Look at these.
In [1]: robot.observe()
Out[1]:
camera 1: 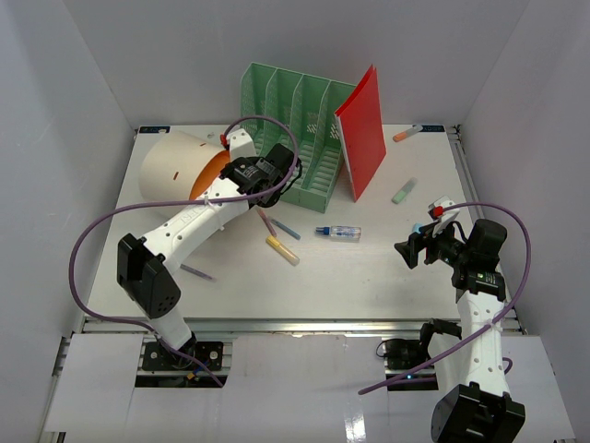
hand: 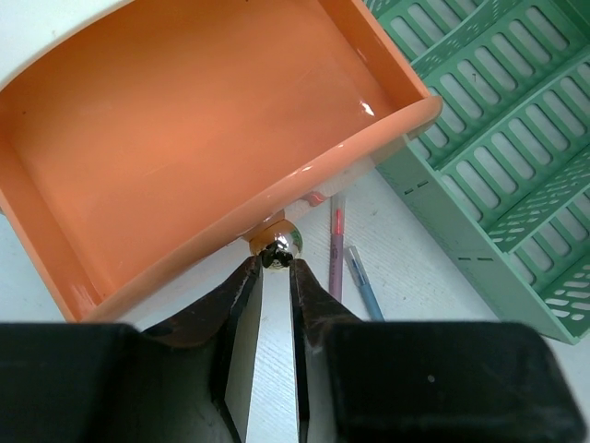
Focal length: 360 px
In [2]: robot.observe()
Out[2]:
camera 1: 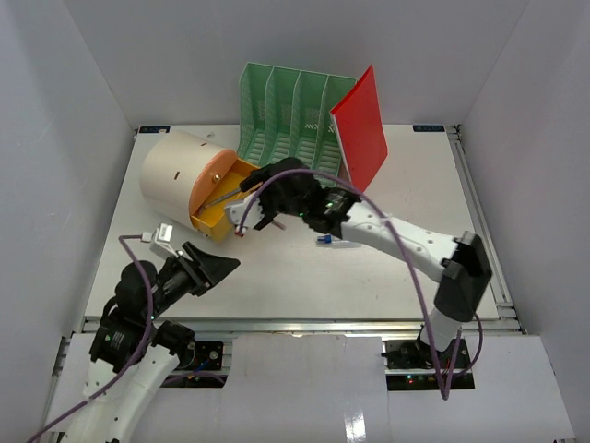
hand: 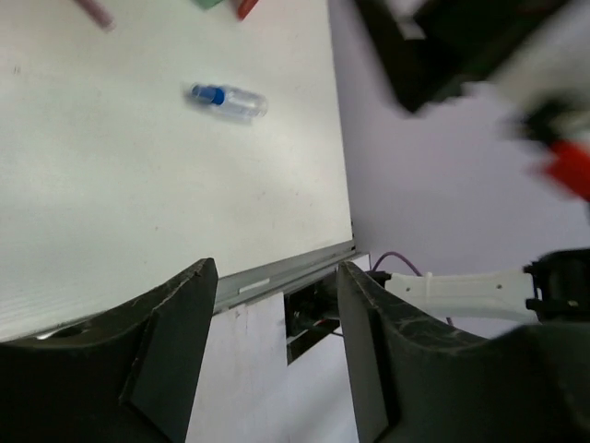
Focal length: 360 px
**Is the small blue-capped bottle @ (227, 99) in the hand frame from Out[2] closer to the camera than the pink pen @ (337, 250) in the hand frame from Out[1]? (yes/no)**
no

